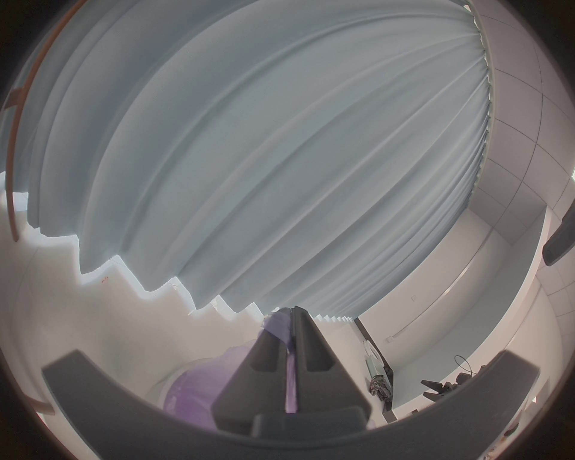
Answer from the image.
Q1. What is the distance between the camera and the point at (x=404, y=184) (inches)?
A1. The camera is 22.6 inches from the point at (x=404, y=184).

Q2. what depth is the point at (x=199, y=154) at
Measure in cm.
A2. The camera is 27.7 centimetres from the point at (x=199, y=154).

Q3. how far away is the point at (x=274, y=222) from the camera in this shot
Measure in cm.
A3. It's 41.4 centimetres away.

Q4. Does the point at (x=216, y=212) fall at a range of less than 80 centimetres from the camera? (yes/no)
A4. Yes

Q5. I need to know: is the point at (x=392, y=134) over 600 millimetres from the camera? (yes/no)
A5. No

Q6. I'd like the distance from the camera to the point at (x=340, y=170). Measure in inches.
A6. Roughly 14.6 inches.

